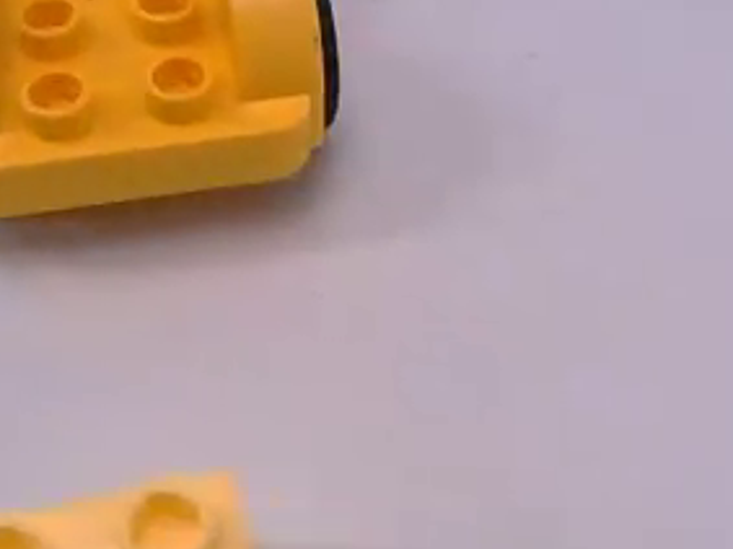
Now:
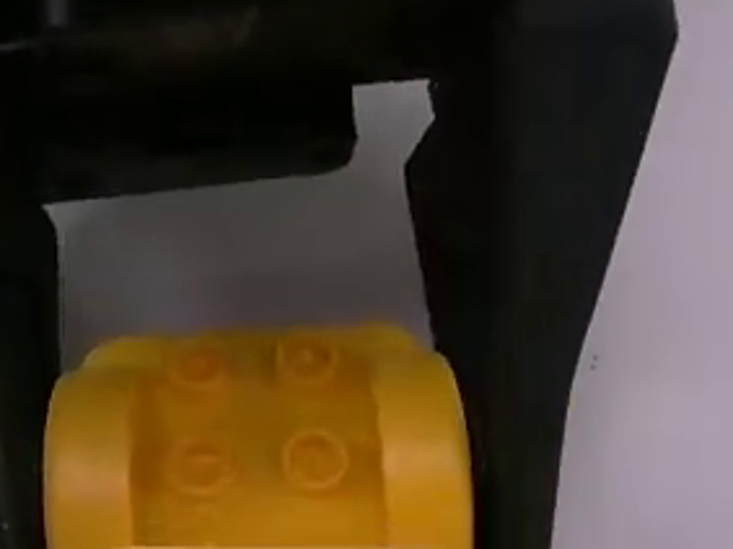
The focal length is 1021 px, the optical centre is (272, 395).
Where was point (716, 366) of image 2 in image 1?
out of view
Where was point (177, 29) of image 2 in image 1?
out of view
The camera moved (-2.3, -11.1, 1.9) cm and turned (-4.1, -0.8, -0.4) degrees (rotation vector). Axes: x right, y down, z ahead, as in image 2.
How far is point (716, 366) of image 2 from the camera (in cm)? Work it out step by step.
Same point in image 1: out of view, so can't triangulate
Estimated depth ≈ 17.0 cm
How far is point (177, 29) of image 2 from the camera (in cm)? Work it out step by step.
Same point in image 1: out of view, so can't triangulate
Estimated depth ≈ 10.8 cm
